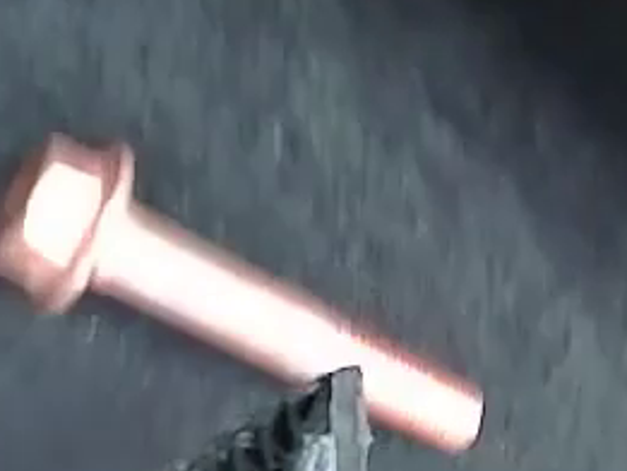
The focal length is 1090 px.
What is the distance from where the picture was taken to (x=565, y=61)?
142 mm

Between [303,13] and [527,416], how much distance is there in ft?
0.232

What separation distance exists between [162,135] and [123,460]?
0.048 m

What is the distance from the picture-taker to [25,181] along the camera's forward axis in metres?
0.139

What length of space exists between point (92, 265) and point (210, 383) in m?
0.024

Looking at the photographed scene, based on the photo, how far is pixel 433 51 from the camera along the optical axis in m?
0.139

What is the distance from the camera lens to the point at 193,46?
13.5 centimetres

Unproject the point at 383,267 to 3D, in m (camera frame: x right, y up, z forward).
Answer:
(0.010, -0.004, 0.151)

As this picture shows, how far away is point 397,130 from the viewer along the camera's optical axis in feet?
0.468

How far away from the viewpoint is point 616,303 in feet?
0.517

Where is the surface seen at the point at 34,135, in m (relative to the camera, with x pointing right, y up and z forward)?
(-0.033, 0.012, 0.138)

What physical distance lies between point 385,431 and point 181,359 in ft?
0.109

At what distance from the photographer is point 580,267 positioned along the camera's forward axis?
15.4 centimetres

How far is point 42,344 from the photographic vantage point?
0.149 metres

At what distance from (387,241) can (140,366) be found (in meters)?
0.038

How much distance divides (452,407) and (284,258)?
3.6 cm

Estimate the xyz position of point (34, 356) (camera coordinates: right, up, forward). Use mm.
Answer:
(-36, -16, 150)

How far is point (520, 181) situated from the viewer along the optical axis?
147 millimetres
